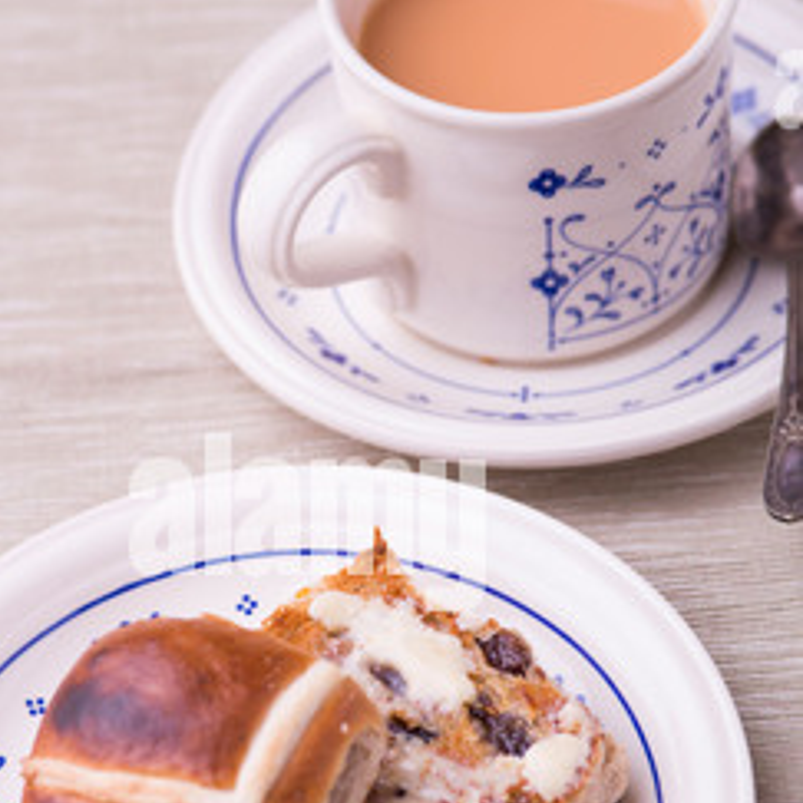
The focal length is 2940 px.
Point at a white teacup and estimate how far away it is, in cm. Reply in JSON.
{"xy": [513, 176], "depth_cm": 57.0}
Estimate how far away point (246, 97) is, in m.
0.647
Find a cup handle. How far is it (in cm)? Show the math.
Pixel: (299, 190)
Edges: (285, 133), (398, 305)
Size in pixels = sqrt((398 - 285)**2 + (305 - 133)**2) = 206 px
Physical size ~ 4.0 cm
Depth = focal length * physical size / size in pixels = 2940 * 4.0 / 206 = 57.1 cm
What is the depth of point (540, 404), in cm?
59.4
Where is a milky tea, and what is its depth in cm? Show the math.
Pixel: (533, 18)
Edges: (361, 34), (702, 4)
Size in pixels = sqrt((702 - 361)**2 + (34 - 4)**2) = 342 px
Physical size ~ 7.0 cm
Depth = focal length * physical size / size in pixels = 2940 * 7.0 / 342 = 60.2 cm
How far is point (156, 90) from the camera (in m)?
0.682
